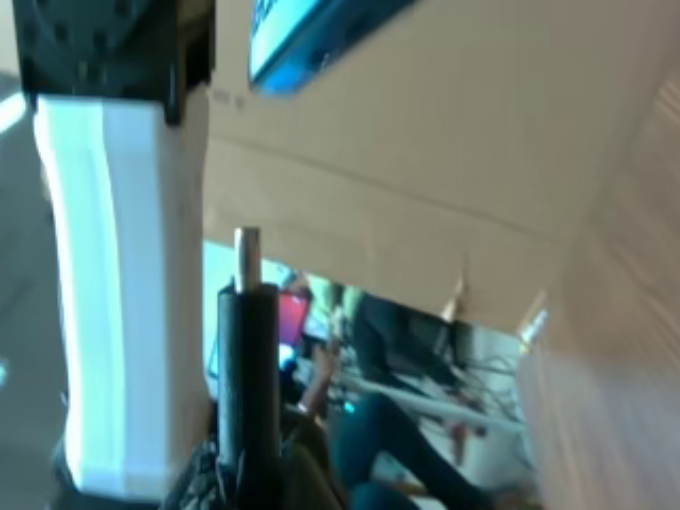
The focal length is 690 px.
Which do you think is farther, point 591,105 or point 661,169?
point 591,105

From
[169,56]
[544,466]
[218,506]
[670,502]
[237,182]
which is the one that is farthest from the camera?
[237,182]

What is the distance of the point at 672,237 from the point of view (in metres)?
0.669

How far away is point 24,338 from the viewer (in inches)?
156.47

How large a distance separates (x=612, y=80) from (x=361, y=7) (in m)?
0.792

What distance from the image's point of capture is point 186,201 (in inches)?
10.63

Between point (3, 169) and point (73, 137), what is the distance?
3.836 meters

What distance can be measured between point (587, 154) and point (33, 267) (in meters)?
3.677

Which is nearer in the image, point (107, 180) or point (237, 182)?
point (107, 180)

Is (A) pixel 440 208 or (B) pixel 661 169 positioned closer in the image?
(B) pixel 661 169

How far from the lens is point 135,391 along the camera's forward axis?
29.2cm

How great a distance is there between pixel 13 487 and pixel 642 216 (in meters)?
4.537

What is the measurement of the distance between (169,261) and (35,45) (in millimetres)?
95

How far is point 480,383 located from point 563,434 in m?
2.393

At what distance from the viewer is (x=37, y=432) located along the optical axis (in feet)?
13.681

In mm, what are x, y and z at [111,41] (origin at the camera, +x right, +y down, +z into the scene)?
(-79, -73, 229)

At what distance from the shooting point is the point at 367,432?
2.494 m

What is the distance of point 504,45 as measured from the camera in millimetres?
763

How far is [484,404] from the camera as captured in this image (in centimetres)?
301.7

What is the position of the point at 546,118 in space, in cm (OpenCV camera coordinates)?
(23.0, -15.4, 79.7)

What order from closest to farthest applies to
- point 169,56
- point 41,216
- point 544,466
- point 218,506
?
point 218,506, point 169,56, point 544,466, point 41,216

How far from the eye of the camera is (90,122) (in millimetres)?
241

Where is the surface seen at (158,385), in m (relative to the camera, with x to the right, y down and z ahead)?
(-0.078, 0.055, 0.292)
